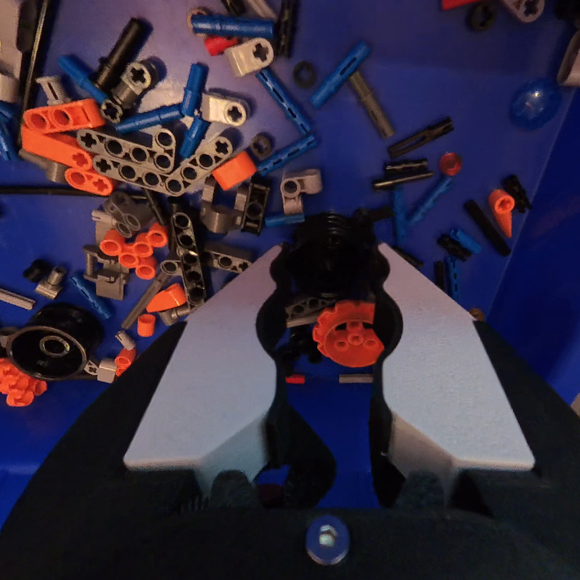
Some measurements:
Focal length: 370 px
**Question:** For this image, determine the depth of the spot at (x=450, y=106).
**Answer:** Around 12.2 centimeters.

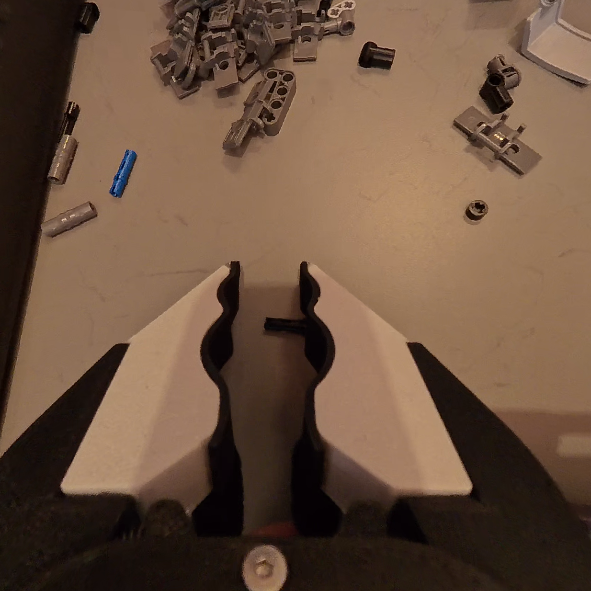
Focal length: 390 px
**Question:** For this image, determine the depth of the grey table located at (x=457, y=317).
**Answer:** Around 15.5 centimeters.

